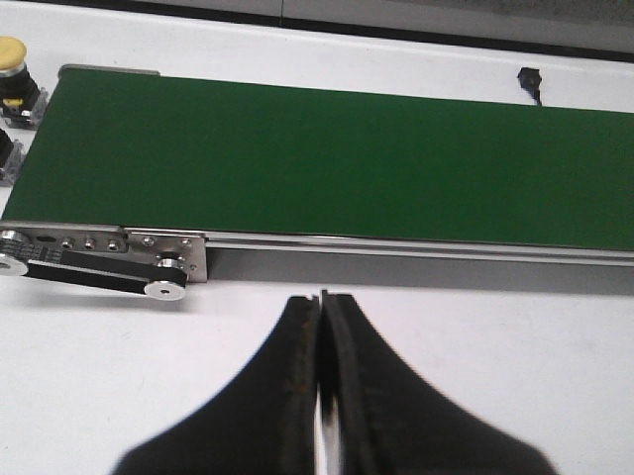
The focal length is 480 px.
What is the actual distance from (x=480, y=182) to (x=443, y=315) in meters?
0.108

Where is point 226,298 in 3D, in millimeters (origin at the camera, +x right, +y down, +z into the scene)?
(-70, 63, 371)

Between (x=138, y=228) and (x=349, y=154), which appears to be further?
(x=349, y=154)

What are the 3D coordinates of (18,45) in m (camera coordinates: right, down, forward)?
(-0.241, -0.138, 0.394)

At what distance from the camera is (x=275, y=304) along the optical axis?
1.226 ft

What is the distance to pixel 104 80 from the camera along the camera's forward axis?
389 millimetres

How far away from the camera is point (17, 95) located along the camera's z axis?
1.346ft

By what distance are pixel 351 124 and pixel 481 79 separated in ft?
0.804

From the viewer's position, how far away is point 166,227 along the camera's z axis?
320 mm

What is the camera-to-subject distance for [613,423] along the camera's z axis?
35.4 centimetres

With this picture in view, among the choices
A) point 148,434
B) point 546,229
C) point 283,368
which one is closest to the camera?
point 283,368

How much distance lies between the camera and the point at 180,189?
0.339 metres

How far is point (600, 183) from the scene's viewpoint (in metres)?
0.390

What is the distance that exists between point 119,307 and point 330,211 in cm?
16.9

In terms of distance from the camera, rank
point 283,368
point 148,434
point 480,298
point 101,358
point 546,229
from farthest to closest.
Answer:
1. point 480,298
2. point 546,229
3. point 101,358
4. point 148,434
5. point 283,368

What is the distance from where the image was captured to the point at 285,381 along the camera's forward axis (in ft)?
0.256

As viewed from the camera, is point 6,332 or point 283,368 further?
point 6,332

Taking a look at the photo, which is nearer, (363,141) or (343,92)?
(363,141)

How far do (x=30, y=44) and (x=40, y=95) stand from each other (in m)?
0.105

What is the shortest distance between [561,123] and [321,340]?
0.396m

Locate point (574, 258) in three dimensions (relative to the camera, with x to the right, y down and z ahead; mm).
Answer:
(190, 32, 364)

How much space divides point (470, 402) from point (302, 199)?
0.188 metres

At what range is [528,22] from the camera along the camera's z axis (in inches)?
22.41
